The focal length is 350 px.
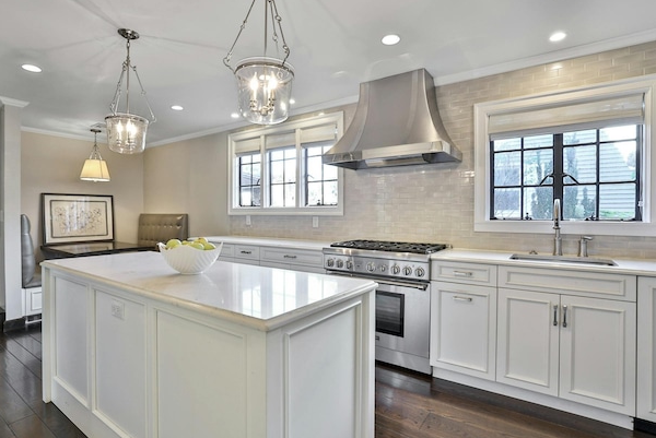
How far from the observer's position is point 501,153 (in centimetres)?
308

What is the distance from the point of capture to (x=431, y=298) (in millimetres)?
2696

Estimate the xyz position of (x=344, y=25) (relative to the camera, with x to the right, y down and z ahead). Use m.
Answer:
(0.11, -1.28, 2.31)

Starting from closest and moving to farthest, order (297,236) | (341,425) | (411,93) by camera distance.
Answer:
(341,425) → (411,93) → (297,236)

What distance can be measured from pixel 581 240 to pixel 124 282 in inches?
117

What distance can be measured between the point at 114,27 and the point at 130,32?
3.7 inches

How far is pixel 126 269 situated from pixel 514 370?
2.55m

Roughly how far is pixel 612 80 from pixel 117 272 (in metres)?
3.50

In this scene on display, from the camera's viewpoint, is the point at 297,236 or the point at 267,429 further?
the point at 297,236

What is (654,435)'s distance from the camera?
201cm

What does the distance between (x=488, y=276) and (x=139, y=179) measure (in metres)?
5.98

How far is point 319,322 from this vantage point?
4.53 ft

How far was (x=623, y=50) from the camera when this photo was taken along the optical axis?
2487 millimetres

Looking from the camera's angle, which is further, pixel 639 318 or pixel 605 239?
pixel 605 239

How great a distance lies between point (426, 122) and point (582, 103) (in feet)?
3.74

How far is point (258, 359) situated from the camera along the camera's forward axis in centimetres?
115

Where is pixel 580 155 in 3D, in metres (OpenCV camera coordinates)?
(2.01, -0.51, 2.78)

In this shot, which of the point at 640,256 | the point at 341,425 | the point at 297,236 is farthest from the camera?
the point at 297,236

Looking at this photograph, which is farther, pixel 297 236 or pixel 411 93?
pixel 297 236

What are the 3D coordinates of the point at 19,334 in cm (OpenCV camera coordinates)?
(-327, 122, 373)

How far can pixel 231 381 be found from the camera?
49.6 inches

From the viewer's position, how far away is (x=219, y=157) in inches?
201

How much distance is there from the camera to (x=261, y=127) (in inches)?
182
